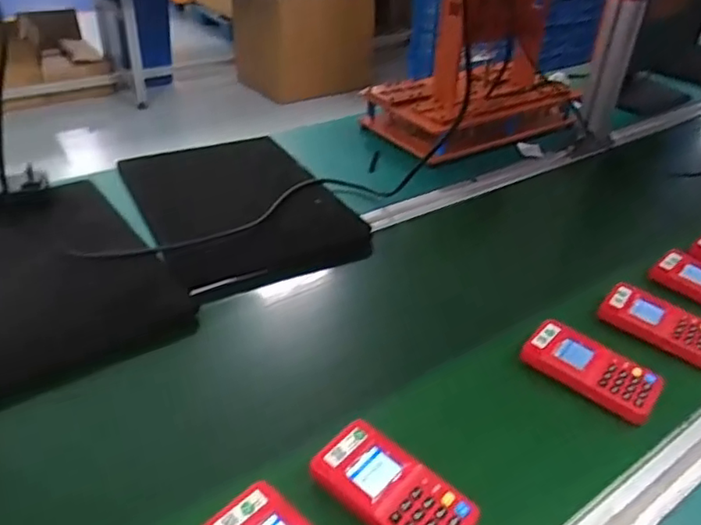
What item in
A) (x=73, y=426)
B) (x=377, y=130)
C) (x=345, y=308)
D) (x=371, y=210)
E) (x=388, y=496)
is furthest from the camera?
(x=345, y=308)

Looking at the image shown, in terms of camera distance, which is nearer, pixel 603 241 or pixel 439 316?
pixel 603 241

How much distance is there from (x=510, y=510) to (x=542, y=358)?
0.749 meters

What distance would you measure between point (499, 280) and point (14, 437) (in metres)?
0.954

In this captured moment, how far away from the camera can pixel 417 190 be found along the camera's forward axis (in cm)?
96.1

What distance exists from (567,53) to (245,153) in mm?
1889

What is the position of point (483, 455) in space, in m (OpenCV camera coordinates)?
(0.263, 0.381, 1.206)

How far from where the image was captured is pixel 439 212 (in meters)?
1.201

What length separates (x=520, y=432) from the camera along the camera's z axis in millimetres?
1140

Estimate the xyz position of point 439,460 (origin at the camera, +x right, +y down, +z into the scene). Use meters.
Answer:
(0.185, 0.408, 1.263)

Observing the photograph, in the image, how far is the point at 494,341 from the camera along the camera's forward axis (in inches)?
46.29

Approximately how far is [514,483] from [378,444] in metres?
0.798

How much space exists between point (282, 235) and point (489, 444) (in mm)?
687

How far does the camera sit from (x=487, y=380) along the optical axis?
118.8 centimetres

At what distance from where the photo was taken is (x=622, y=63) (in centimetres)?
99.1

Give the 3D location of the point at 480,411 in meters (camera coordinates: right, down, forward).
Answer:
(0.256, 0.292, 1.200)

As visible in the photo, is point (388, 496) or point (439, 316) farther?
point (439, 316)

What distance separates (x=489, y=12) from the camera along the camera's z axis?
3.229 ft

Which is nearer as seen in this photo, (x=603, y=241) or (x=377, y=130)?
(x=377, y=130)

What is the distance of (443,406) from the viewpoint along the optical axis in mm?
1252

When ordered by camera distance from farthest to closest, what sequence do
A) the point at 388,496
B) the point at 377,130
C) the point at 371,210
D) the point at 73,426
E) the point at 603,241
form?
the point at 603,241, the point at 377,130, the point at 371,210, the point at 73,426, the point at 388,496

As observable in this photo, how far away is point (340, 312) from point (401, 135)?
0.448m

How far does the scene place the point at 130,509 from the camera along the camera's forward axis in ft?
1.839
